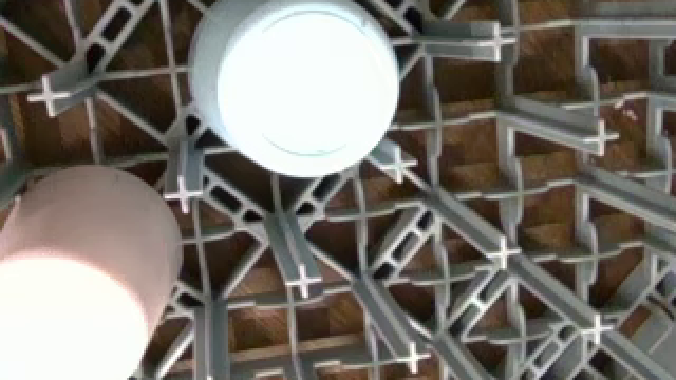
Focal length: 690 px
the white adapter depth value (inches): Can't see any white adapter
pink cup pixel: (68, 290)
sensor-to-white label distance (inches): Not in this picture
